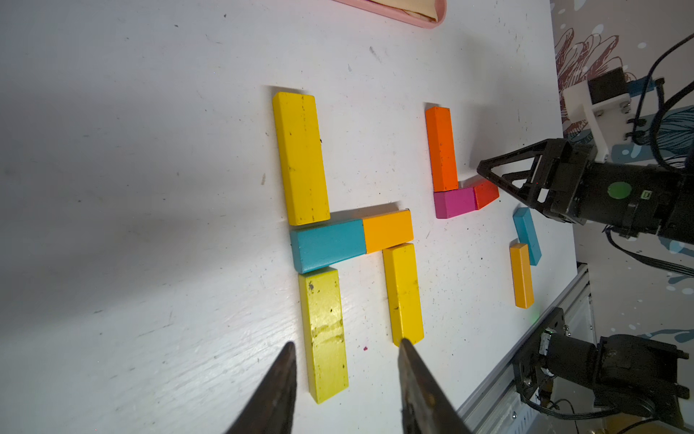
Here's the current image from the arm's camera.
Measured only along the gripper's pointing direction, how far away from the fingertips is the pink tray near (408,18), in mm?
253 millimetres

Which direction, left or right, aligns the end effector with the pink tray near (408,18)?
right

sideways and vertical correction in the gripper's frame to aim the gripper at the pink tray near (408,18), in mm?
right: 67 millimetres, up: 143 millimetres

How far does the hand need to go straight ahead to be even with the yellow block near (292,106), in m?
0.128 metres

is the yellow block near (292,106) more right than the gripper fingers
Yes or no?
no

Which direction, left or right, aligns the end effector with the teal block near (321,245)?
left

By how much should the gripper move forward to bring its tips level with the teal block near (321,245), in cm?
9.3 centimetres

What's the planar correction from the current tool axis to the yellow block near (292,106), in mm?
left: 38 millimetres, up: 73 millimetres

